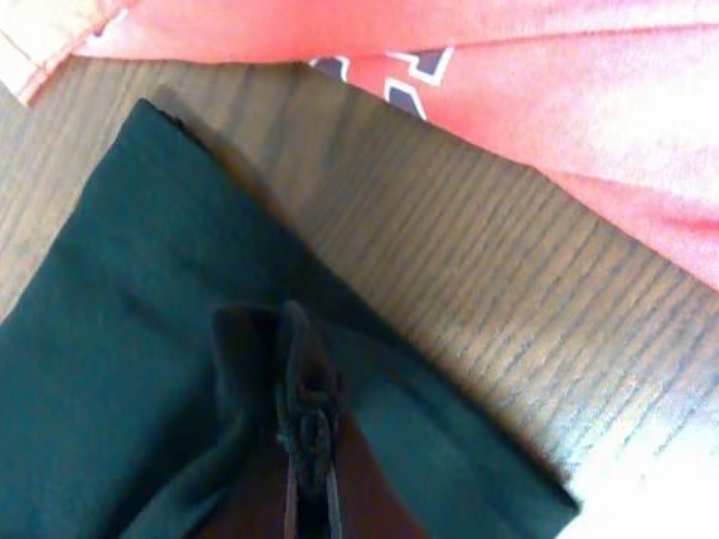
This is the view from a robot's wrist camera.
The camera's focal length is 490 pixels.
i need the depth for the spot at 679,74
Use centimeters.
13.0
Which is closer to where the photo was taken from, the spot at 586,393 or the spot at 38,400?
spot at 586,393
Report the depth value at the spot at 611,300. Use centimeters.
14.9
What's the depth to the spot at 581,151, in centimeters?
14.0
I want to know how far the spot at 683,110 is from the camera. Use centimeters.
13.1
